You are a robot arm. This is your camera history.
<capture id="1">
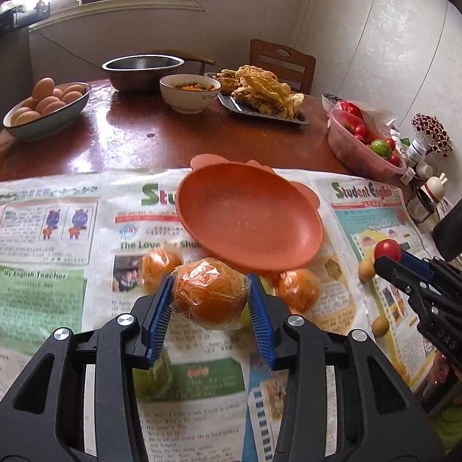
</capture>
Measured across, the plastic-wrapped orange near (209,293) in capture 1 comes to 36 millimeters.
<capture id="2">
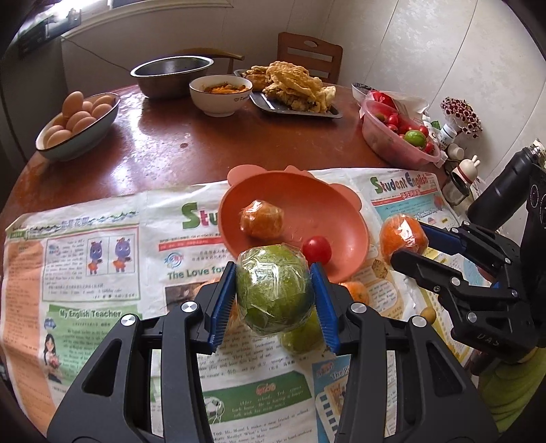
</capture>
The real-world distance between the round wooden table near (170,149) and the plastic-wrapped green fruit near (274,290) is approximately 266 millimeters.
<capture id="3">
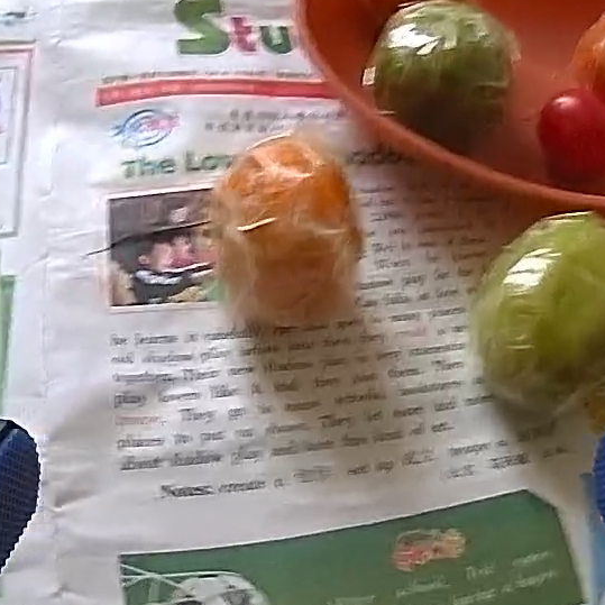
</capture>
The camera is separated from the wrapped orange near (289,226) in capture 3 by 147 millimeters.
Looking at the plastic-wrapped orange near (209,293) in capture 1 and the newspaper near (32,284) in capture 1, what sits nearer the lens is the plastic-wrapped orange.
